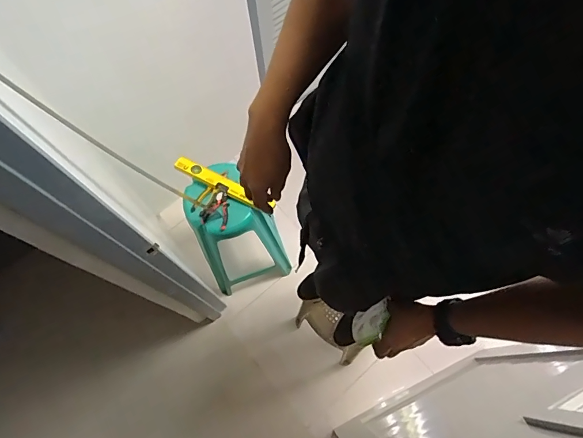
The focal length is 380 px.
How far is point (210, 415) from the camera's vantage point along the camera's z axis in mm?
1733

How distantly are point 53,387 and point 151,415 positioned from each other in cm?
53.0

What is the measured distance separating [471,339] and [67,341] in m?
2.235

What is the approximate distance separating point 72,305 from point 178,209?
82.1 cm

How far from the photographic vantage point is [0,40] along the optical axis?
1041 mm

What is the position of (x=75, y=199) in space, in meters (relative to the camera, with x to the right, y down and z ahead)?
(-0.393, -0.036, 0.697)

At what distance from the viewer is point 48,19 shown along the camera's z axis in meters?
1.180

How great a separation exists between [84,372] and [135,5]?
188.4 cm

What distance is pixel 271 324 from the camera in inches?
74.09

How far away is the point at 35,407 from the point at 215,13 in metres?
2.049

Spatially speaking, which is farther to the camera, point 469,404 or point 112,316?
point 112,316

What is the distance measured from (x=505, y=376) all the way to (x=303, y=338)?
89.4 centimetres

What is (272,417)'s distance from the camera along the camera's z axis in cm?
171.5

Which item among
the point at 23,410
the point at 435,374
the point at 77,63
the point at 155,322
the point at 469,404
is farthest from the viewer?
the point at 155,322

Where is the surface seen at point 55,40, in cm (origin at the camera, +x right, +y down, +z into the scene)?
(-76.0, -57.3, 122.9)

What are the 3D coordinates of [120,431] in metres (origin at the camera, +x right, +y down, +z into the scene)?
(-0.906, 1.125, 2.023)

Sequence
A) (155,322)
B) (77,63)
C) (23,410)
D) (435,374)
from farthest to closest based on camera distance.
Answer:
(155,322), (23,410), (435,374), (77,63)

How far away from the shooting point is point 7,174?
569 mm

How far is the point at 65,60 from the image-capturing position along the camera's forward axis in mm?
1312

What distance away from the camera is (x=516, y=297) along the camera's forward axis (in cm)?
50.7

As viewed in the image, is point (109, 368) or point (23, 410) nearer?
point (23, 410)

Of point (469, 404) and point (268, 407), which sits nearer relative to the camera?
point (469, 404)

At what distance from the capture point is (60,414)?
6.430 ft
